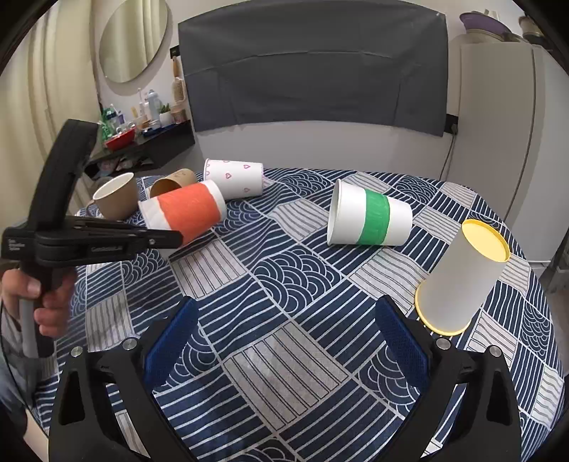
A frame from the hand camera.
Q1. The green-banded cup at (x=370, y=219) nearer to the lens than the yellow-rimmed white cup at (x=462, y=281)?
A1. nope

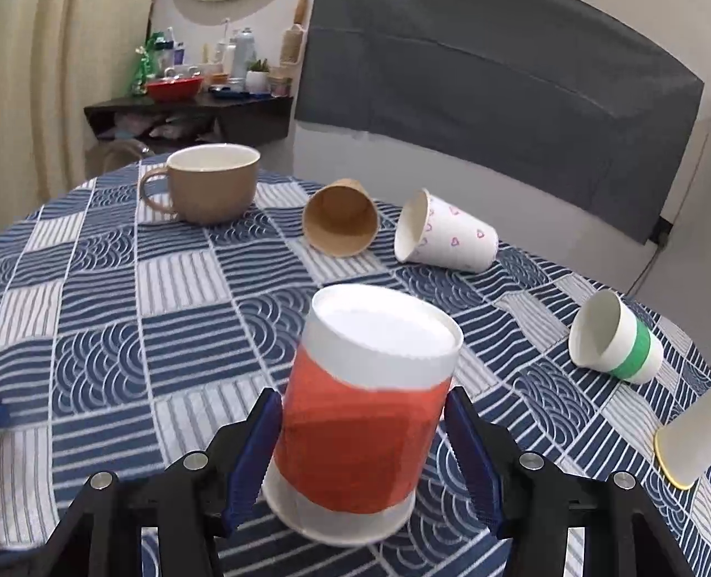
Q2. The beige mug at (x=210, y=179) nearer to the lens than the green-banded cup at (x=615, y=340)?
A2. nope

